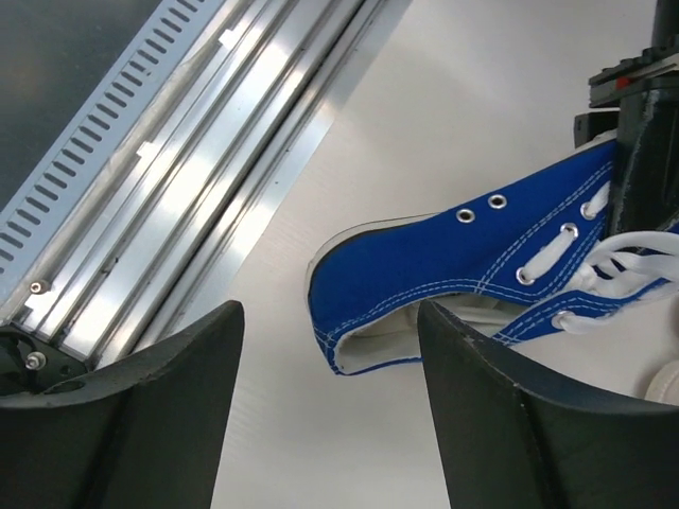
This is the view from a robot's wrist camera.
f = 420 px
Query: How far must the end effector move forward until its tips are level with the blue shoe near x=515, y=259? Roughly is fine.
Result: Approximately 5 centimeters.
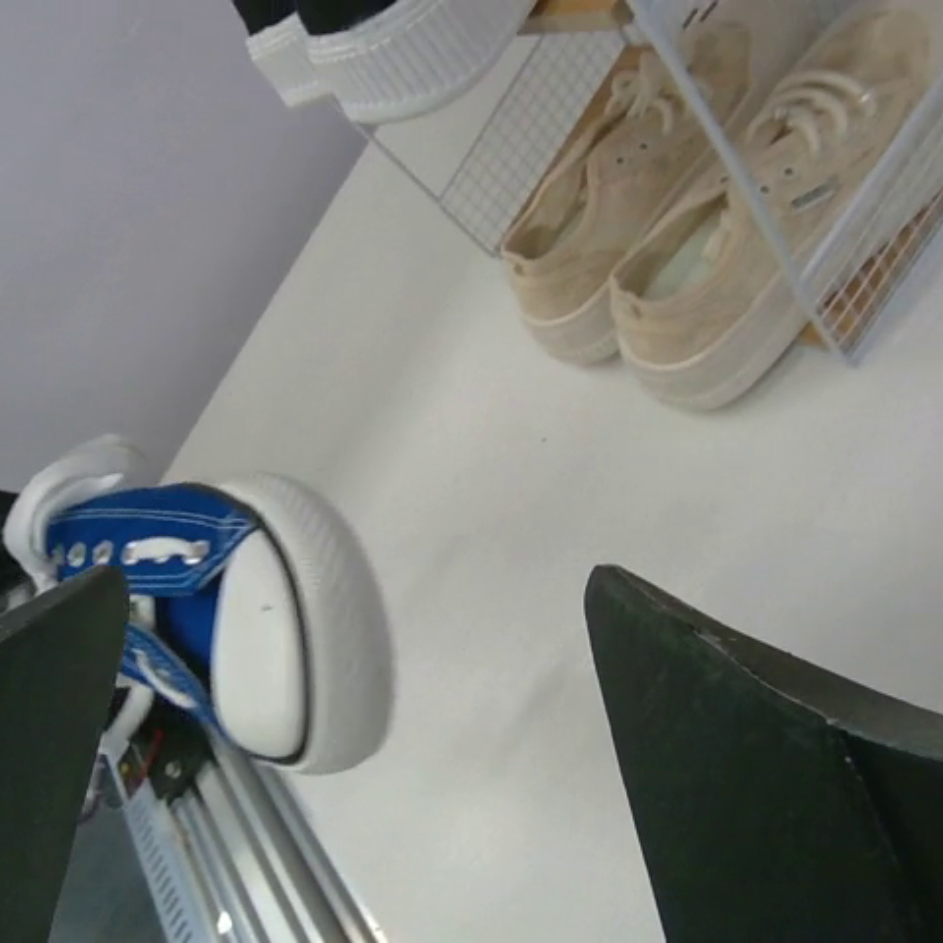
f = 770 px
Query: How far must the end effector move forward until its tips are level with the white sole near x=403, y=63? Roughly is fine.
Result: Approximately 20 centimeters.
